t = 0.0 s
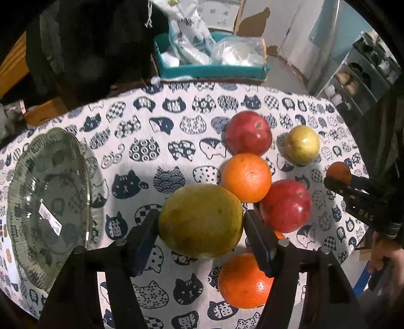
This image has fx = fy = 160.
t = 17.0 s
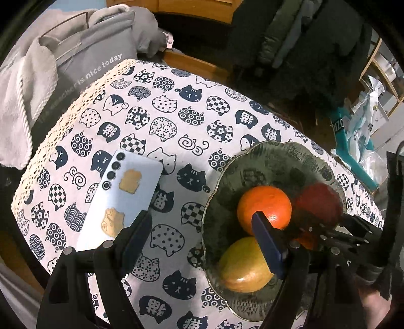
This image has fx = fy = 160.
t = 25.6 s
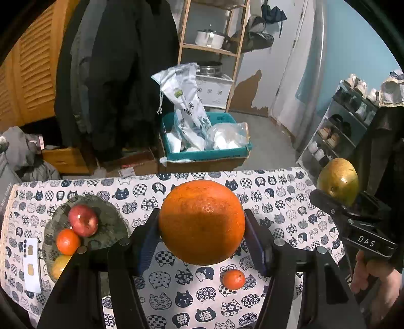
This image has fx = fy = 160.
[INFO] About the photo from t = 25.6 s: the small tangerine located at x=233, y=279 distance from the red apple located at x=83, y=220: 13 inches
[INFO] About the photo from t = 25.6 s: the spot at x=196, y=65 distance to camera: 20 inches
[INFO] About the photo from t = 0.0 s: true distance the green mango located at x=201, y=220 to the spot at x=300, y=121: 14 inches
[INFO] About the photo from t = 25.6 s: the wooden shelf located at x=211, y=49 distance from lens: 23 inches
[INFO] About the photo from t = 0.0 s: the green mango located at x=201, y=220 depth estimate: 4 inches
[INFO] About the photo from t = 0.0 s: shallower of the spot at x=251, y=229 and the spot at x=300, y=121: the spot at x=251, y=229
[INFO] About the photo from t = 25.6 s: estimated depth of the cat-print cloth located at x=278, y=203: 17 inches
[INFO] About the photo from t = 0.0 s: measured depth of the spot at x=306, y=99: 12 inches
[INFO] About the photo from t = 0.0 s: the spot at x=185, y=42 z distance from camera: 13 inches
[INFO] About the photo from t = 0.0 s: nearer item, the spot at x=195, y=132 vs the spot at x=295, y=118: the spot at x=195, y=132
